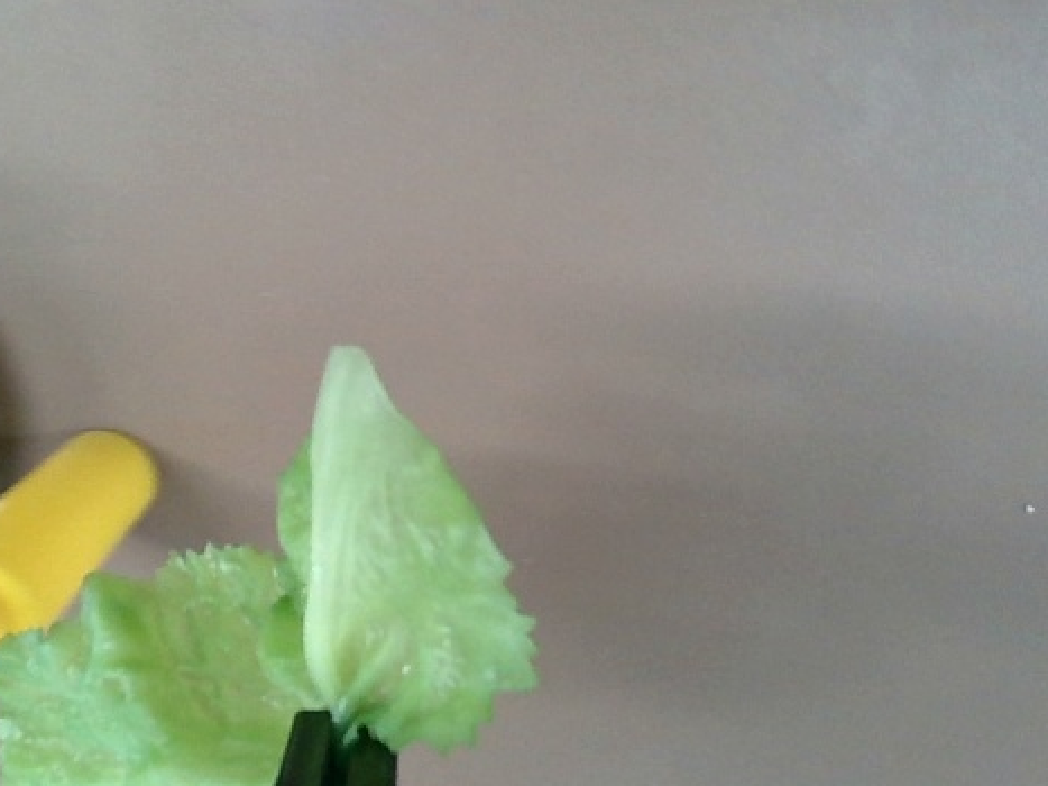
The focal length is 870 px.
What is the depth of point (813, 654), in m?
0.413
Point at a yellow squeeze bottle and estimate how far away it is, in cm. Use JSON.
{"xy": [21, 558], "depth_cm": 30.4}
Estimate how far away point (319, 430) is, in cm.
15.6
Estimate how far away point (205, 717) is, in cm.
15.2
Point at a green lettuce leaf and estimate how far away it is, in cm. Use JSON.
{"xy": [414, 629], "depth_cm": 14.9}
